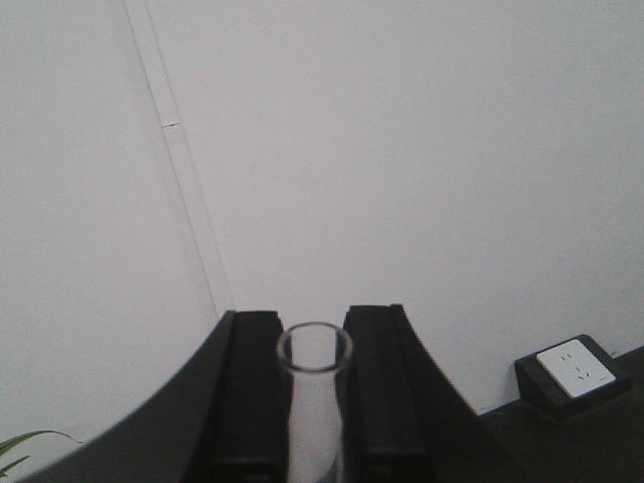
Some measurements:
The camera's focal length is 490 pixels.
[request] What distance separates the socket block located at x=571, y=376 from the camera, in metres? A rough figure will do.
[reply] About 0.80 m from the camera.
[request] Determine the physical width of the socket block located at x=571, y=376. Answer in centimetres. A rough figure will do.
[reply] 11 cm, roughly.
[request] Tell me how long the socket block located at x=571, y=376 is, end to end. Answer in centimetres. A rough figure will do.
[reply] It's 16 cm long.
